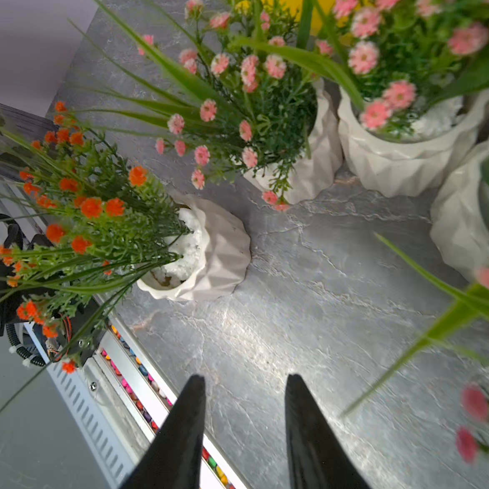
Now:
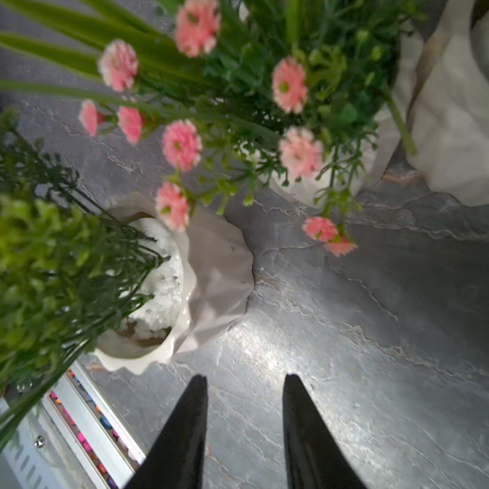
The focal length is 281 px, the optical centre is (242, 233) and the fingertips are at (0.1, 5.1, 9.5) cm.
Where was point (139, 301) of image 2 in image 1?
[174, 257]
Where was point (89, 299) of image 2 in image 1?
[143, 244]
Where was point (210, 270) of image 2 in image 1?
[219, 237]
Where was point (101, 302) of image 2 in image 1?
[149, 248]
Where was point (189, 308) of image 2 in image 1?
[205, 256]
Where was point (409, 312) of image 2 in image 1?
[353, 270]
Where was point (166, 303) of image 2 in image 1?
[190, 260]
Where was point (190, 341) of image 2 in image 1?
[205, 281]
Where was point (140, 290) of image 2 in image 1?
[175, 249]
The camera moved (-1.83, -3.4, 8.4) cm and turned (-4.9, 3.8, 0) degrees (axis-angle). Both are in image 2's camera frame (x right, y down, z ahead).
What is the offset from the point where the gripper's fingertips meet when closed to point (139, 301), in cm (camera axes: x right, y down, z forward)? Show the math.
Match in image 1: (174, 257)
Lens distortion: small
With the camera's turn undone = (174, 257) rotated by (4.9, -3.8, 0) degrees = (154, 233)
Shift in y = 233 - 301 = -68 px
Pixels from centre = 233 - 233 = 0 px
Depth = (focal length * move down - pixels from centre * move ahead) / shift = (281 * (-3.4) - 0 * 8.4) / (-68) = (-955.4 - 0) / (-68) = -955.4 / (-68) = 14.0 cm
Right of the camera ~ -5.1 cm
Down from the camera ~ 3.2 cm
Offset = (right, down, depth) - fingertips = (-5.1, 3.2, 14.0) - (0.1, 5.1, 9.5) = (-5.2, -1.9, 4.5) cm
Between the fingers? no
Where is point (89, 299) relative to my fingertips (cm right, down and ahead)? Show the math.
Match in image 1: (143, 244)
Lens distortion: small
With the camera's turn undone = (143, 244) rotated by (4.9, -3.8, 0) degrees = (121, 220)
Shift in y = 220 - 299 = -79 px
Pixels from centre = 220 - 233 = -13 px
Depth = (focal length * move down - pixels from centre * move ahead) / shift = (281 * (-3.4) - (-13) * 8.4) / (-79) = (-955.4 - (-109.2)) / (-79) = -846.2 / (-79) = 10.7 cm
Right of the camera ~ -5.8 cm
Down from the camera ~ 2.3 cm
Offset = (right, down, depth) - fingertips = (-5.8, 2.3, 10.7) - (0.1, 5.1, 9.5) = (-5.9, -2.8, 1.2) cm
Between the fingers? no
